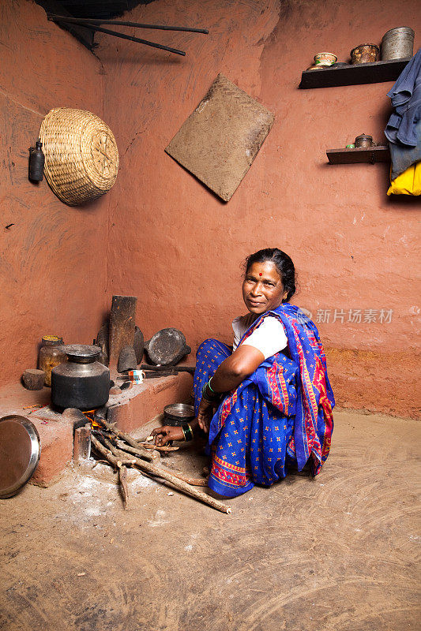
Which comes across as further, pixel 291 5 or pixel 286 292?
pixel 291 5

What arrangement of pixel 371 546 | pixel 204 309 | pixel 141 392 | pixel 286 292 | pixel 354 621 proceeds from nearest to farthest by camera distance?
pixel 354 621
pixel 371 546
pixel 286 292
pixel 141 392
pixel 204 309

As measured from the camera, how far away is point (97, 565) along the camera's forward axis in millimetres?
1523

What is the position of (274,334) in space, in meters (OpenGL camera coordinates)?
(0.31, -0.09, -1.99)

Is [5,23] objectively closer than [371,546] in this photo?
No

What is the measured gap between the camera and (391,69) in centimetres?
295

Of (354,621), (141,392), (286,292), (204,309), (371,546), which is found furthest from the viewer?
(204,309)

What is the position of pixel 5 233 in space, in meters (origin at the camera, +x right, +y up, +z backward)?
(-1.42, 0.57, -2.85)

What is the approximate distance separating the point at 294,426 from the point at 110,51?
3746 millimetres

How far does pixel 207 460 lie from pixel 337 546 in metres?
0.94

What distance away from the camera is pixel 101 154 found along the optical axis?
10.7 ft

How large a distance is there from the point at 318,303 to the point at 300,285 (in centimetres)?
21

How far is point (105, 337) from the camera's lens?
11.5 ft

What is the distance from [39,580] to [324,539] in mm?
1123

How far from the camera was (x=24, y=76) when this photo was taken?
9.58 feet

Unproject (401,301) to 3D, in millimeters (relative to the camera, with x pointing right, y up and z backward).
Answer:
(1475, 107, -3178)

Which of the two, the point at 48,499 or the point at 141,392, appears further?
the point at 141,392

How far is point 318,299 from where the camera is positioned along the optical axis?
11.2 feet

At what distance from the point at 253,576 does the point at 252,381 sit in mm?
771

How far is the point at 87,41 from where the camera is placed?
368cm

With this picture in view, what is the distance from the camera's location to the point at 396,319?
3.20m

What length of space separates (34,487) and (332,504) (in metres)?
1.48

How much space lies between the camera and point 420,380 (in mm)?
3170
